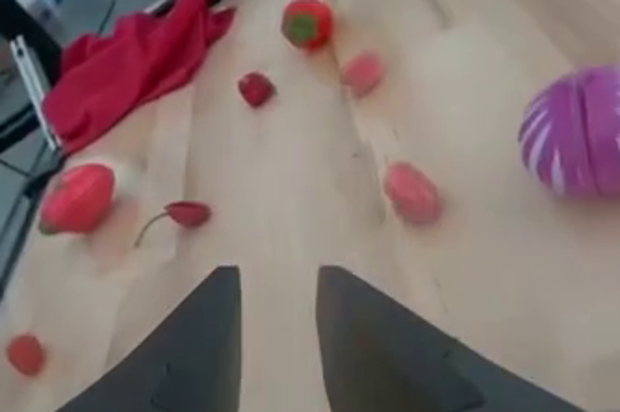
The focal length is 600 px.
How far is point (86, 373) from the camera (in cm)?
36.3
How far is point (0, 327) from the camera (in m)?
0.475
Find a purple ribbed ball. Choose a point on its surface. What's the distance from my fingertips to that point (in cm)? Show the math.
Where the fingertips would meet: pixel (287, 284), depth ≈ 10.9 cm
Purple ribbed ball: pixel (602, 128), depth ≈ 21.2 cm
Ahead = object depth - fingertip depth = 21.2 - 10.9 = 10.3 cm
Right of the fingertips ≈ 12.2 cm
Down from the fingertips ≈ -3.7 cm
Distance = sqrt(ahead^2 + right^2 + down^2) = sqrt(10.3^2 + 12.2^2 + (-3.7)^2) = 16.4 cm
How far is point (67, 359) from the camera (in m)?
0.386
